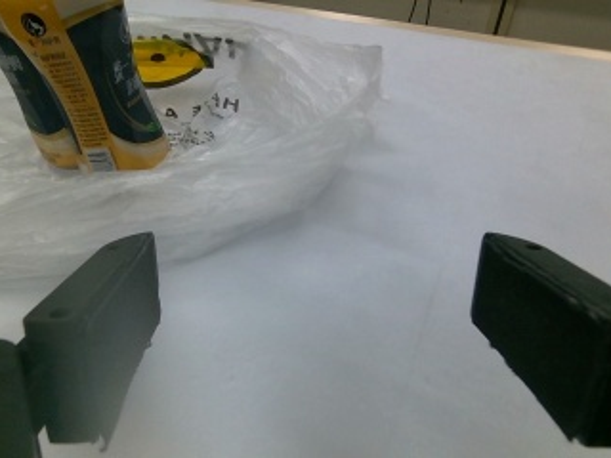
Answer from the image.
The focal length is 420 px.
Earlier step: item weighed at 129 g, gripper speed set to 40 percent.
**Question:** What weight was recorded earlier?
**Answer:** 129 g

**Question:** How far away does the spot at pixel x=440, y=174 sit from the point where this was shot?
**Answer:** The camera is 27.7 centimeters from the spot at pixel x=440, y=174.

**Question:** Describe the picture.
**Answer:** Two black gripper fingers reach over a white surface, with a clear plastic bag and a dark green and yellow-orange packaged item at the upper left.

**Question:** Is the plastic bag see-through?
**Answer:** Yes, the plastic bag is partly see-through.

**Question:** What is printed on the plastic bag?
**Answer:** It has dark lettering and a yellow and black oval design.

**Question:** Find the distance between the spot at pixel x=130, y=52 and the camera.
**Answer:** About 22.4 centimeters from the camera.

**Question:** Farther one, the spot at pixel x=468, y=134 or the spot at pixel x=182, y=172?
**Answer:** That's the spot at pixel x=468, y=134.

